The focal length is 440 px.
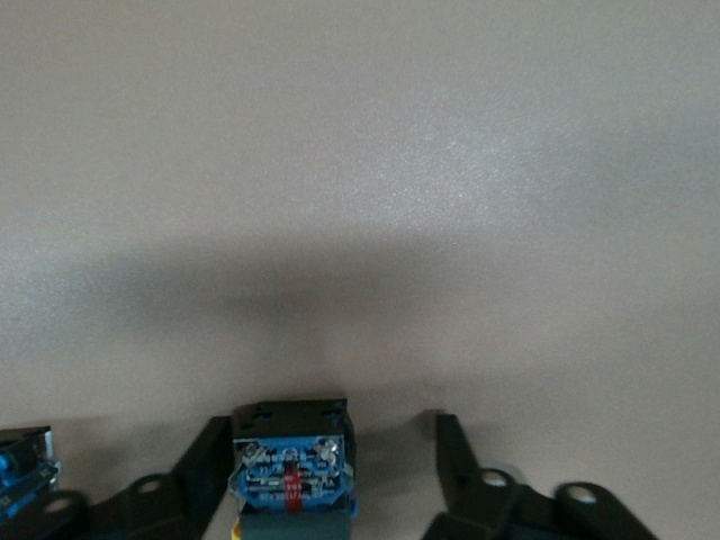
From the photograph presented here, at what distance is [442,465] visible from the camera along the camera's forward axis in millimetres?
138

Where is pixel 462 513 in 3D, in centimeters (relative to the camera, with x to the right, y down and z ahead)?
(2.2, 5.2, 9.3)

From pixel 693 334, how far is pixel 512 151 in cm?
9.1

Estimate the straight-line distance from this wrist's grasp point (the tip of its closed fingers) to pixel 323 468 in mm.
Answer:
33

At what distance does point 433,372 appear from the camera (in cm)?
15.3

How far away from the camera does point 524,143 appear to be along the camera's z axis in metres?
0.146

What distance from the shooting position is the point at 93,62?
143 millimetres

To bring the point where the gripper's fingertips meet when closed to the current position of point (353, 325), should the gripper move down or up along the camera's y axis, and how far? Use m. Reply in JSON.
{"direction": "up", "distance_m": 0.041}

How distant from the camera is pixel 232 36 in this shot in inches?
5.60

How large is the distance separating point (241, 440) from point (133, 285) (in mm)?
66

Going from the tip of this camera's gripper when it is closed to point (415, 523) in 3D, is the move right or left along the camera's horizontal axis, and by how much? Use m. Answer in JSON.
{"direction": "right", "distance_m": 0.030}

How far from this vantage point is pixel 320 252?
14.9 centimetres

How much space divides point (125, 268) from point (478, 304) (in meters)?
0.123

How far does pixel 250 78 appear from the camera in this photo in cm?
14.4

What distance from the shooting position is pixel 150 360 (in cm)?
15.3

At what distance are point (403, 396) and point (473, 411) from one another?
0.025 metres

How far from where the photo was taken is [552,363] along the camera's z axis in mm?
153

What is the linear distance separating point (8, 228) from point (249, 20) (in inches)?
4.27

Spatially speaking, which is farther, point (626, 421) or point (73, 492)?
point (626, 421)

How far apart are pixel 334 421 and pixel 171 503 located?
0.053 metres

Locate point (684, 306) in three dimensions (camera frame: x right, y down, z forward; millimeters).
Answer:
(113, 12, 151)

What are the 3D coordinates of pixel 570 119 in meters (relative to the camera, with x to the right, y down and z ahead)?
(0.070, -0.051, 0.145)

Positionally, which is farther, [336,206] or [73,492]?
[336,206]

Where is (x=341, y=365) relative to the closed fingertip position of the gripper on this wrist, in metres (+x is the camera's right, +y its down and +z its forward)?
(0.003, -0.027, -0.011)
